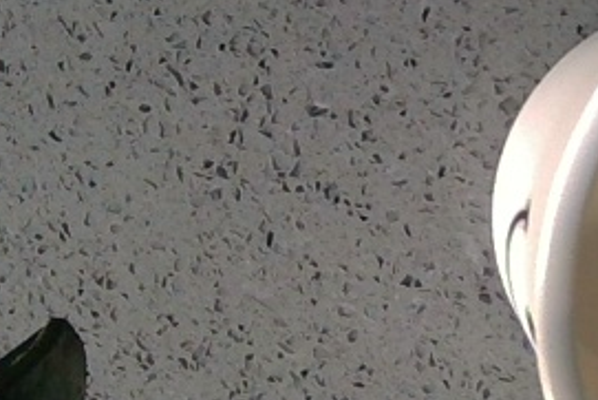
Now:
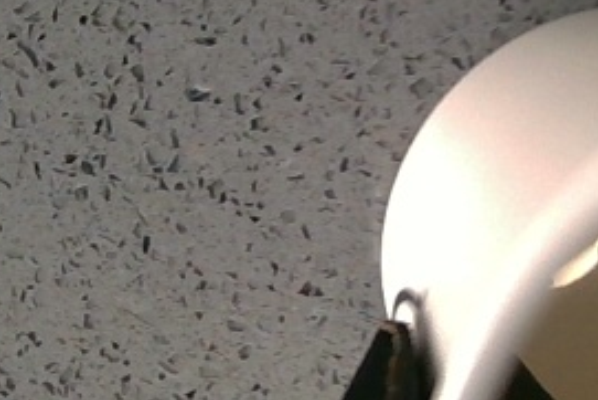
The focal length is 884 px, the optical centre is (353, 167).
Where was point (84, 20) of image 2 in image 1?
[223, 47]
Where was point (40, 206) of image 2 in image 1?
[181, 205]
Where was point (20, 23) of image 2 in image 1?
[170, 49]
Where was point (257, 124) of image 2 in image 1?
[366, 136]
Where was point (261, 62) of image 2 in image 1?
[371, 83]
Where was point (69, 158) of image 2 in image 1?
[207, 163]
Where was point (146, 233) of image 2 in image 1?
[270, 229]
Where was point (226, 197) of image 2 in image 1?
[339, 199]
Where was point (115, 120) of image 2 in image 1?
[247, 131]
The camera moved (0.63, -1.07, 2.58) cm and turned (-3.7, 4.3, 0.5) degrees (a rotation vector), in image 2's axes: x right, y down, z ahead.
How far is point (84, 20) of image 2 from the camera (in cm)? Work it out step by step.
Same point in image 1: (223, 47)
Lens distortion: small
Without the rotation = (223, 47) rotated by (3.7, -4.3, -0.5) degrees = (151, -12)
Parallax in x = 151 − 84 = 67 px
Pixels from centre = 151 − 353 = -202 px
Depth = (focal length × move right − pixels from centre × move ahead) ÷ parallax = (884 × 0.63 − (-202) × 2.58) ÷ 67 = (556.92 − (-521.16)) ÷ 67 = 1078.08 ÷ 67 = 16.1 cm
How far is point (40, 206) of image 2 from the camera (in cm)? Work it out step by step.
Same point in image 1: (181, 205)
Lens distortion: small
Without the rotation = (181, 205) rotated by (3.7, -4.3, -0.5) degrees = (111, 150)
Parallax in x = 111 − 40 = 71 px
Pixels from centre = 111 − 353 = -242 px
Depth = (focal length × move right − pixels from centre × move ahead) ÷ parallax = (884 × 0.63 − (-242) × 2.58) ÷ 71 = (556.92 − (-624.36)) ÷ 71 = 1181.28 ÷ 71 = 16.6 cm
